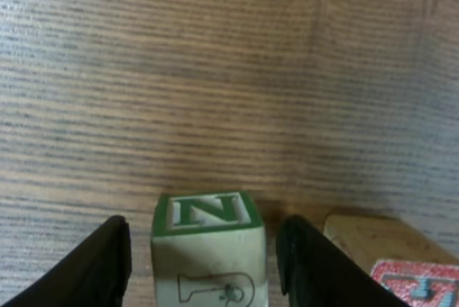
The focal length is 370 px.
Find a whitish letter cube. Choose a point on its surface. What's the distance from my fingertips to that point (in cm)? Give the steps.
Where the fingertips would meet: pixel (206, 234), depth ~ 9.5 cm
Whitish letter cube: pixel (207, 233), depth ~ 9.1 cm
Ahead = object depth - fingertip depth = 9.1 - 9.5 = -0.4 cm
Right of the fingertips ~ 0.0 cm
Down from the fingertips ~ -0.2 cm
Straight-line distance = sqrt(ahead**2 + right**2 + down**2) = sqrt((-0.4)**2 + 0.0**2 + (-0.2)**2) = 0.4 cm
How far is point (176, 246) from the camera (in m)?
0.090
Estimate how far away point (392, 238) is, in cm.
11.0
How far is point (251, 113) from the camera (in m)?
0.120
